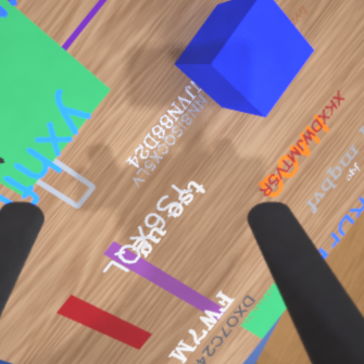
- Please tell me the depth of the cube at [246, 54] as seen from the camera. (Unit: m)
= 0.172
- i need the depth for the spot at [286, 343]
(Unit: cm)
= 196.0
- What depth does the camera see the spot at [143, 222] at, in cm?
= 23.5
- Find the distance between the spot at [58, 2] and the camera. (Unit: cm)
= 16.7
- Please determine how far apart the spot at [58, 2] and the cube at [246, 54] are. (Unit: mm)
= 106
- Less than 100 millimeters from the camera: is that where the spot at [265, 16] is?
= no
